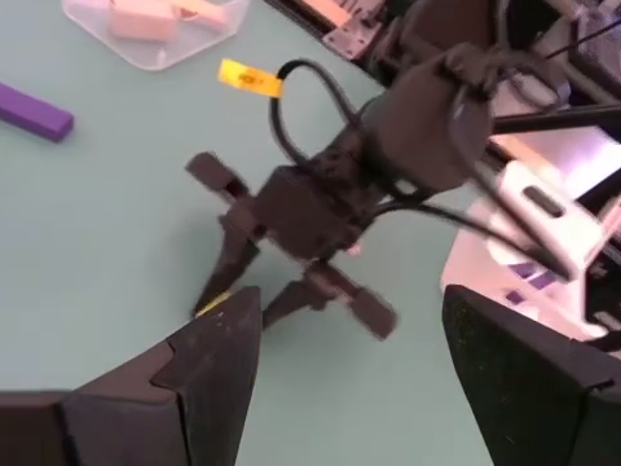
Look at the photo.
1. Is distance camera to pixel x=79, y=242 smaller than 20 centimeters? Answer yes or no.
no
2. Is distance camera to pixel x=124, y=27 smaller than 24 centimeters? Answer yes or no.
no
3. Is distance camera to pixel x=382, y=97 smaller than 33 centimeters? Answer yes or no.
yes
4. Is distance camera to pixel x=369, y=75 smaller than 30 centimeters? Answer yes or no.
no
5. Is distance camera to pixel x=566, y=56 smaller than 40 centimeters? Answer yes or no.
no
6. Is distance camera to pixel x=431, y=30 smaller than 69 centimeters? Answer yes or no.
yes
